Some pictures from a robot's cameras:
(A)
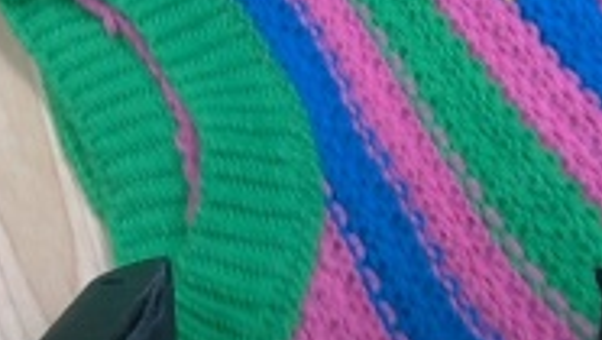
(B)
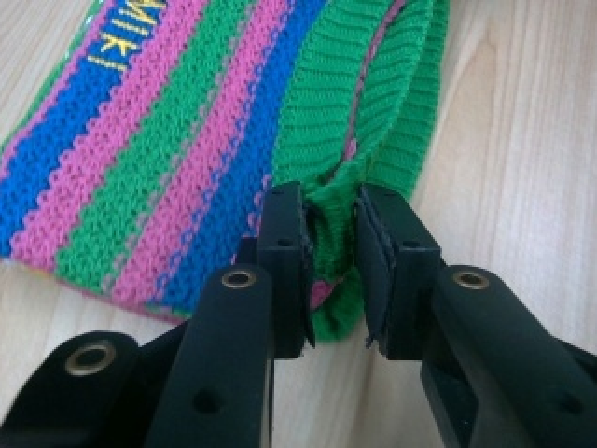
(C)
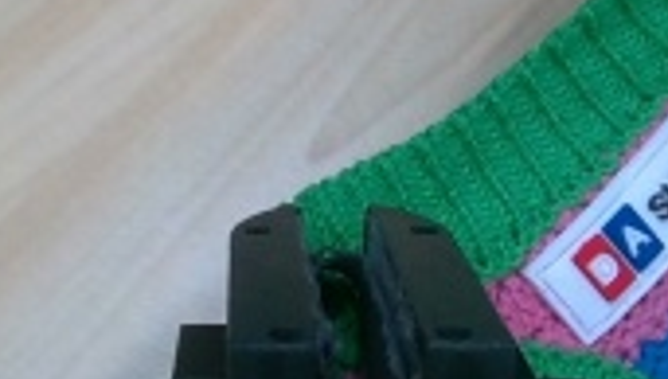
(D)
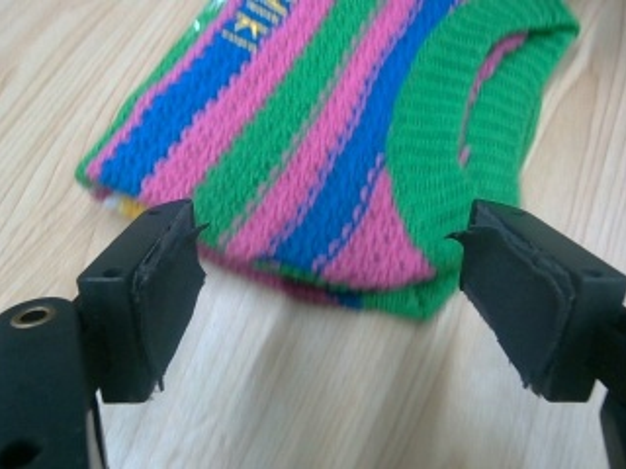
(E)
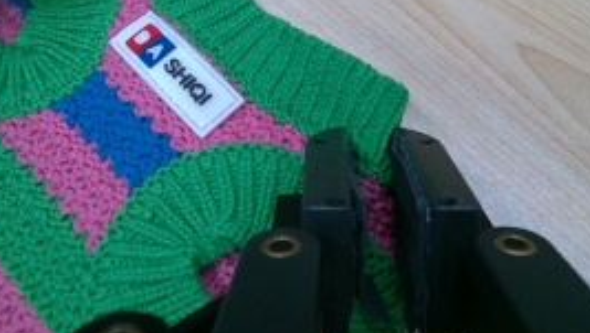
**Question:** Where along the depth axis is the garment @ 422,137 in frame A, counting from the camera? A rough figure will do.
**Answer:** Roughly 142 mm

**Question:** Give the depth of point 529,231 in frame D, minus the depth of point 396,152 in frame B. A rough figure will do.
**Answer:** -42 mm

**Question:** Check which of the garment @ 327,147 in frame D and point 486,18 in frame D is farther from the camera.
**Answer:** Point 486,18 in frame D

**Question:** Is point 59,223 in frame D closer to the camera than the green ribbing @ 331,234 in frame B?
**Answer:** No

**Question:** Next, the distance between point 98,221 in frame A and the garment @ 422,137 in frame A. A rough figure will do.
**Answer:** Roughly 67 mm

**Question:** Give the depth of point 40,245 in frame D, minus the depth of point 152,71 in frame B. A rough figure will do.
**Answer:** 20 mm

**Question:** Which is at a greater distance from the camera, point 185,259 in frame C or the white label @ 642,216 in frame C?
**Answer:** Point 185,259 in frame C

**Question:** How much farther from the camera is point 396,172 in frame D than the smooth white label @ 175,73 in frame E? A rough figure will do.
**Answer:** 25 mm

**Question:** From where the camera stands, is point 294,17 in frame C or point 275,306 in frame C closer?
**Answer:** Point 275,306 in frame C

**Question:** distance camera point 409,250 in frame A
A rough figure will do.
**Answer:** Roughly 131 mm

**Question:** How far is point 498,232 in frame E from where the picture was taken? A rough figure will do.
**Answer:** Roughly 68 mm

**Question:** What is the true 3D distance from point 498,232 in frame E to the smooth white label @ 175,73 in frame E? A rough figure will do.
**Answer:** Roughly 75 mm

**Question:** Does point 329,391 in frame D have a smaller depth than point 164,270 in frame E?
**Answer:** No

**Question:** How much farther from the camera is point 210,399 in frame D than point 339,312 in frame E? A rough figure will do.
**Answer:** 46 mm

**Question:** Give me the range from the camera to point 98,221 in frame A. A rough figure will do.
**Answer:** Roughly 144 mm

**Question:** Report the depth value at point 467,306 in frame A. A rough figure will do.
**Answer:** Roughly 126 mm

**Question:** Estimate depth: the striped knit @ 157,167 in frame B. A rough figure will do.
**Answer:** Roughly 121 mm

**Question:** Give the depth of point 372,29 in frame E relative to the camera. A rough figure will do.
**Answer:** Roughly 130 mm

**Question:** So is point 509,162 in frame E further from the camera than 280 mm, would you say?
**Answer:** No

